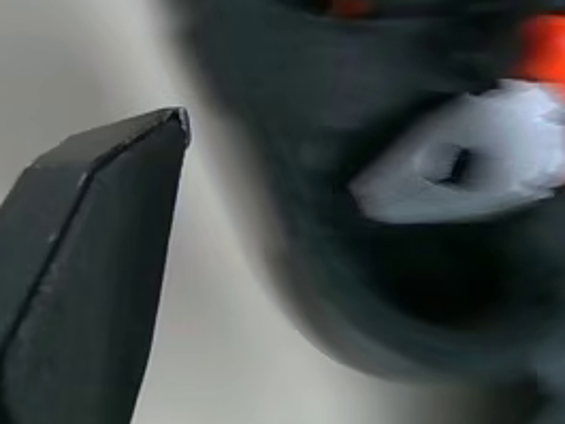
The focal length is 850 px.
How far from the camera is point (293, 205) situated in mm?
140

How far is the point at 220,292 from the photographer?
15.0 cm

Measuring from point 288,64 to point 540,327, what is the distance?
0.063 m

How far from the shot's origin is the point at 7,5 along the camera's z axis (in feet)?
0.506

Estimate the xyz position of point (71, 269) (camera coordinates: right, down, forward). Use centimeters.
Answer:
(-1.7, 0.4, 7.2)

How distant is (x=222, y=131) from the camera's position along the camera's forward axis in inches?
6.30

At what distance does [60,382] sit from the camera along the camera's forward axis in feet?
0.235

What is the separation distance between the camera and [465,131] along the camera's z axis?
0.496 ft

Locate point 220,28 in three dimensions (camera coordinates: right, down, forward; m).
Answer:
(-0.011, -0.031, 0.144)

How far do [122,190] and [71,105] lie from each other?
74 millimetres

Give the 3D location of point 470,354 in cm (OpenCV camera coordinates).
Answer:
(3.1, 2.3, 14.0)

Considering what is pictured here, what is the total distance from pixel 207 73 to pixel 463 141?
4.7cm

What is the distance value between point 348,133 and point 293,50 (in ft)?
0.058

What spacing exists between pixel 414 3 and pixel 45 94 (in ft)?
0.228

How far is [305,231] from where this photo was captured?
0.139 metres

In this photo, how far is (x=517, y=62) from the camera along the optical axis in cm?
16.2

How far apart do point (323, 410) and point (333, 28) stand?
2.64 inches

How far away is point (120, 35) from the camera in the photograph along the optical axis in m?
0.160
